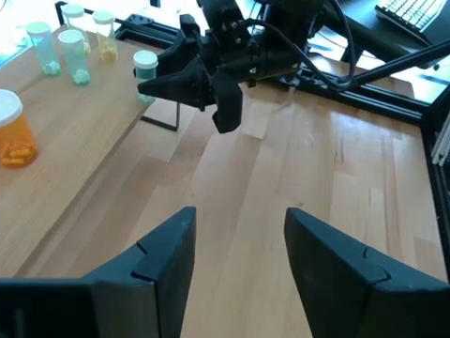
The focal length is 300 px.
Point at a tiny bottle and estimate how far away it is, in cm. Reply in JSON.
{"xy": [38, 29], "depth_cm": 34.0}
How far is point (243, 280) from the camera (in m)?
0.415
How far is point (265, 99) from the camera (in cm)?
66.6
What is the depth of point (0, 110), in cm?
25.6
